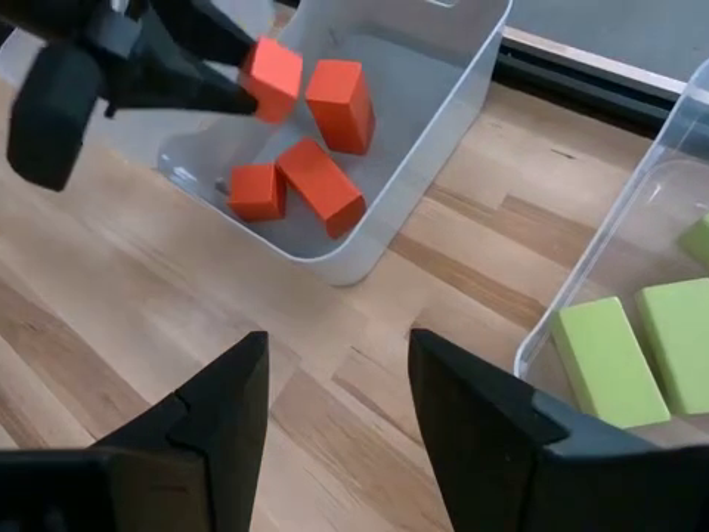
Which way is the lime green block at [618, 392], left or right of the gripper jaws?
right
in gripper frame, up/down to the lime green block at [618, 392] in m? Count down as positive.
0.080
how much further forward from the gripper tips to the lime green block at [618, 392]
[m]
0.095
